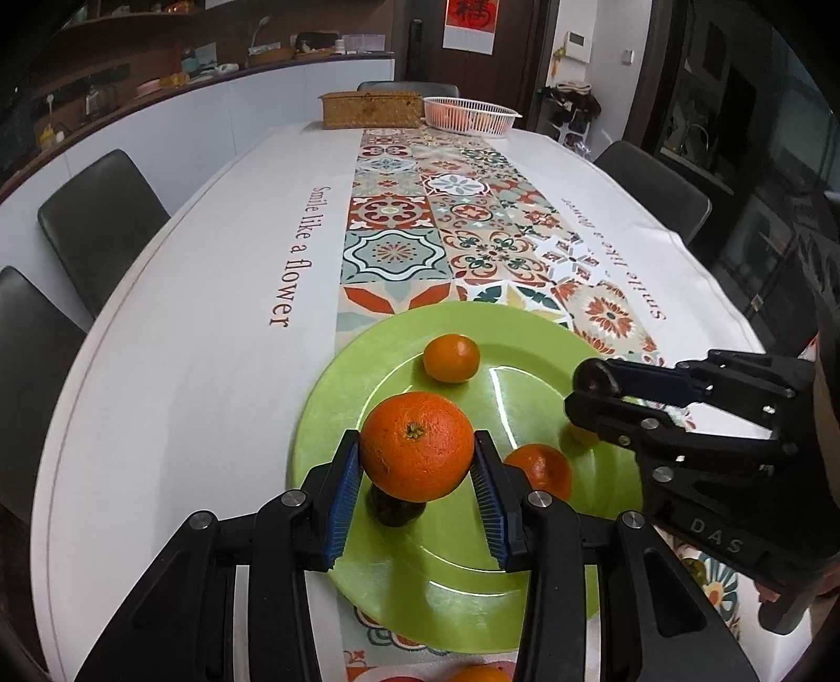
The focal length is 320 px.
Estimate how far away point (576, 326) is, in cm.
25.8
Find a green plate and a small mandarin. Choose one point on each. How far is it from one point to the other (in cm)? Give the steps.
Green plate: pixel (531, 378), depth ~ 21.2 cm
Small mandarin: pixel (451, 358), depth ~ 18.8 cm
Offset in the image plane ~ 6.0 cm
Depth offset = 21.2 - 18.8 = 2.4 cm
Straight-line distance = sqrt(offset in the image plane**2 + depth offset**2) = sqrt(6.0**2 + 2.4**2) = 6.5 cm
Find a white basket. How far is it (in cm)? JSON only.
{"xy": [471, 114], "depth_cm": 62.7}
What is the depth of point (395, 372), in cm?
20.0
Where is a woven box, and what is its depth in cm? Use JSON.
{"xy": [371, 107], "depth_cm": 62.6}
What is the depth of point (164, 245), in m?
0.314
